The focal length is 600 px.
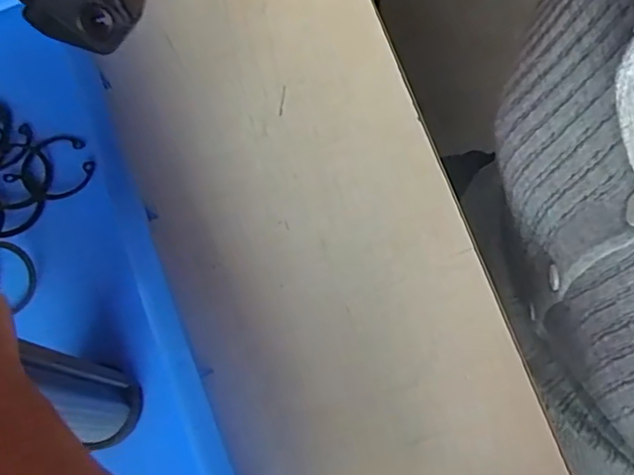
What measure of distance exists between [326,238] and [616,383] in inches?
5.43

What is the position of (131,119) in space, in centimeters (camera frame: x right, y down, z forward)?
(-9.5, -6.0, 30.4)

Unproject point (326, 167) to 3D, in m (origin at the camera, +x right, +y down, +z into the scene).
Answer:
(0.005, -0.036, 0.303)

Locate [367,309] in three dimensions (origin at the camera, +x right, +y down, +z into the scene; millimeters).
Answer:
(24, 34, 279)

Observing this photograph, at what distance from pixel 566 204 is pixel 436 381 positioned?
0.095m

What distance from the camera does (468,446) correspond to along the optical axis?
257 millimetres

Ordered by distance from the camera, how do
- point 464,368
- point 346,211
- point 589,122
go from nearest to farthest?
point 589,122 < point 464,368 < point 346,211

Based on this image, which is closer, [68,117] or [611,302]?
[611,302]

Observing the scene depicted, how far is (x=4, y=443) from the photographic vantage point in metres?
0.104

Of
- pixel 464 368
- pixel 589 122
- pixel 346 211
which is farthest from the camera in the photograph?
pixel 346 211

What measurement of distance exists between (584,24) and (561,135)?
1.62 inches

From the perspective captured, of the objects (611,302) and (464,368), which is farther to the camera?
(464,368)

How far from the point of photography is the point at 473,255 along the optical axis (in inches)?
11.16

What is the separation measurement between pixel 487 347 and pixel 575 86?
4.64 inches

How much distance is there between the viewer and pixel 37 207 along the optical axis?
29.4 centimetres

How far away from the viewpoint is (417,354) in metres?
0.272

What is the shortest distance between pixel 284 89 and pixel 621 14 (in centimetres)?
16.7

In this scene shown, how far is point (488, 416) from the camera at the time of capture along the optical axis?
10.26 inches

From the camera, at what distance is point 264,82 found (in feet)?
1.048

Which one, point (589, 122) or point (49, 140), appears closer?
point (589, 122)

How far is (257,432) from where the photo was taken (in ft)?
0.845

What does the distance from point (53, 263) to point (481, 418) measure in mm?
209

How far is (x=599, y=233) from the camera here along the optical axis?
22.3 cm
